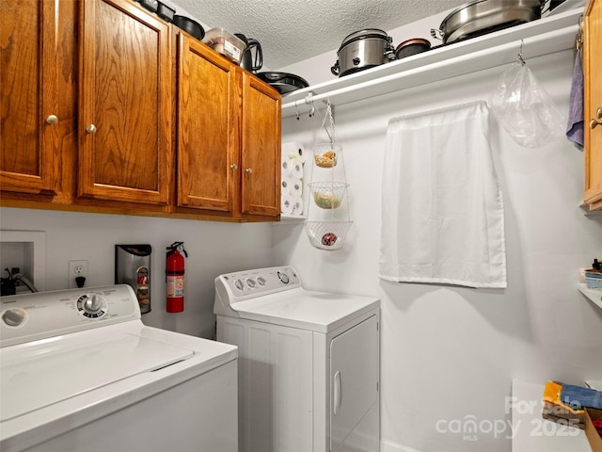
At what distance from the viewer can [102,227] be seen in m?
1.52

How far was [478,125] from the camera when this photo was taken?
1.78m

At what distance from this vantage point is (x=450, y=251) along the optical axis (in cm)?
187

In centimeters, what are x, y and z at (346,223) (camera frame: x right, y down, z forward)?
(31, -2, 216)

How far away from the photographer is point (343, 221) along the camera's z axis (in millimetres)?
2191

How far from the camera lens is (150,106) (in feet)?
4.27

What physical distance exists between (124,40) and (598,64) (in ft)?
5.55

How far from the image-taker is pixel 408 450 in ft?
6.44

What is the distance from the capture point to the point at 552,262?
5.35ft

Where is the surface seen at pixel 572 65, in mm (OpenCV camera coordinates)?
(1345, -795, 1597)

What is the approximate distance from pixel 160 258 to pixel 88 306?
0.50 m

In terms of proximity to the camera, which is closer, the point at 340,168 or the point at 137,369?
the point at 137,369

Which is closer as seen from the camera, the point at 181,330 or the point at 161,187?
the point at 161,187

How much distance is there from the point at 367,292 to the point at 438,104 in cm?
126

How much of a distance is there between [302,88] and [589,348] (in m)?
2.11

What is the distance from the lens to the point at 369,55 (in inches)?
75.0

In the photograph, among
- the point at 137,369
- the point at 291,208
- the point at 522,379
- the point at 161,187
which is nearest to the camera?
the point at 137,369

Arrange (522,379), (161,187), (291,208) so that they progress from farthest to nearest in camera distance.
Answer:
(291,208)
(522,379)
(161,187)

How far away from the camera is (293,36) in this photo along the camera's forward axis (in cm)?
224

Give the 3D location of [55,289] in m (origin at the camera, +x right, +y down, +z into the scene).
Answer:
(-1.03, 0.27, 1.36)

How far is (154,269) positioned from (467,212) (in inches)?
69.5

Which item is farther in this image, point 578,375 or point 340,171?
point 340,171

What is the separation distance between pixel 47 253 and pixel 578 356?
247 cm
